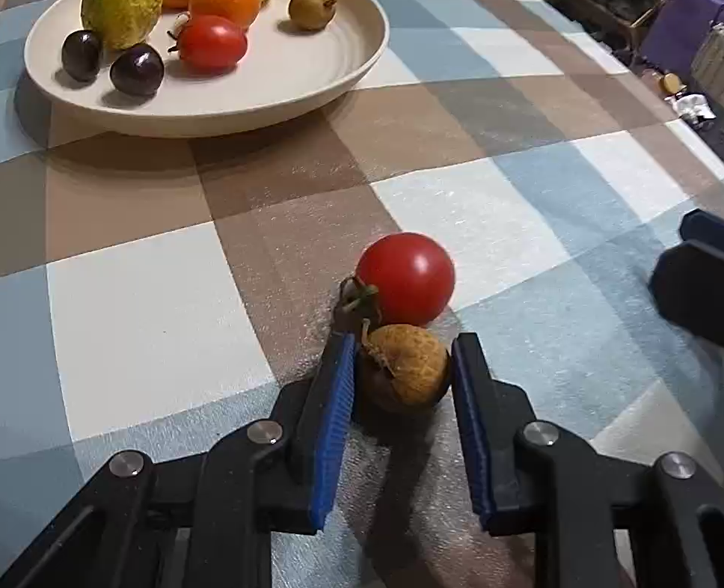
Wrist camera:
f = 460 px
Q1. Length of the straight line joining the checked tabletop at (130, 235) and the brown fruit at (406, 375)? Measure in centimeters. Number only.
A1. 10.7

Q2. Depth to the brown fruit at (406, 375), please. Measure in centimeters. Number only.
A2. 11.8

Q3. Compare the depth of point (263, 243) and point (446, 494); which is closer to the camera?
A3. point (446, 494)

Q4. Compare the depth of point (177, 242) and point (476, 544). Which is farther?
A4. point (177, 242)

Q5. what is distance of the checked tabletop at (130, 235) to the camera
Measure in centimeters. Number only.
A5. 15.0

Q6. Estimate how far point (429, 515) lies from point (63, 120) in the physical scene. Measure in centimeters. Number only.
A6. 21.8

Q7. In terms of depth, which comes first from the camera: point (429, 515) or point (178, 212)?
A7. point (429, 515)

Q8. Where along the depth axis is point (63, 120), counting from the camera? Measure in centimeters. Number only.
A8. 17.2

